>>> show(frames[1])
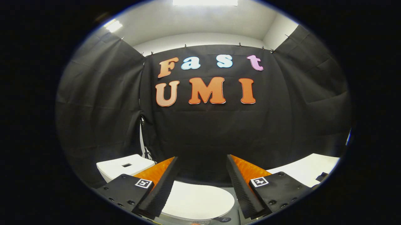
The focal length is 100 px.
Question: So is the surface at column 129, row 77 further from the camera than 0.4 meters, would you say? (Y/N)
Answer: Y

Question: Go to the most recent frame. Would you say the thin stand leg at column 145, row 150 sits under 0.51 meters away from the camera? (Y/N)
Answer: N

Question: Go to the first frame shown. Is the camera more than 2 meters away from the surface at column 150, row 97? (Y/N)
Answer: N

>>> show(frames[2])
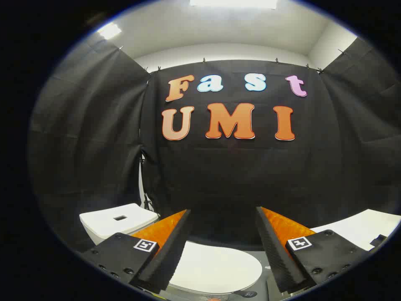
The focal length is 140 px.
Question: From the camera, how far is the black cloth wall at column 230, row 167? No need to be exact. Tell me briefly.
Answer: It's 0.94 meters away.

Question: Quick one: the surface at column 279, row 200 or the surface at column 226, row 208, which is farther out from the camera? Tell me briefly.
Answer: The surface at column 226, row 208 is the farther one.

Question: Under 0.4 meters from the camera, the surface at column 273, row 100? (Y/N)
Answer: N

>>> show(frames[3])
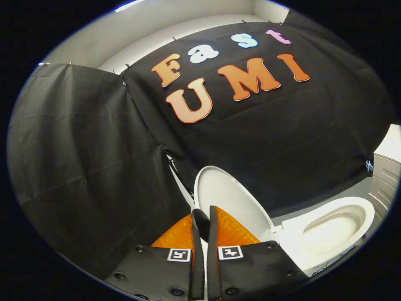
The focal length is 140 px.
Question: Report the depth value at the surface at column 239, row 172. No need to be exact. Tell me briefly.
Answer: Roughly 0.90 meters from the viewpoint.

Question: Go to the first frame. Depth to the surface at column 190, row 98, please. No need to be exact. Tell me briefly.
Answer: Roughly 1.00 meters.

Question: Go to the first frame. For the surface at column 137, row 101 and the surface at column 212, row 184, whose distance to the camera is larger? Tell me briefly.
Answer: the surface at column 137, row 101

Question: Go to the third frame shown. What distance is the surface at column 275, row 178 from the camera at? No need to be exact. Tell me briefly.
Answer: That's 0.83 meters.

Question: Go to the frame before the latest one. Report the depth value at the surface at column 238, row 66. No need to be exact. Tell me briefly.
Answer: Maybe 1.04 meters.

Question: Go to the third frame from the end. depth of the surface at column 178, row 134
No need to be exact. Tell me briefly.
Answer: Estimated at 1.01 meters.

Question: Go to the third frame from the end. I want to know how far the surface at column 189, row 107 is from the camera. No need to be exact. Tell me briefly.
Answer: I'd estimate 1.00 meters.

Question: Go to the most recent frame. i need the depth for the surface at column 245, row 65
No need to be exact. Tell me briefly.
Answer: I'd estimate 0.74 meters.

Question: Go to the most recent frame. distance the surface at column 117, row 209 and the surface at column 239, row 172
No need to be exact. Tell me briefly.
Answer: About 0.79 meters.

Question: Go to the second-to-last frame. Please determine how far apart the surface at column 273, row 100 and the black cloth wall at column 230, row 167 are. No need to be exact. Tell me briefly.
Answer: I get 0.70 meters.

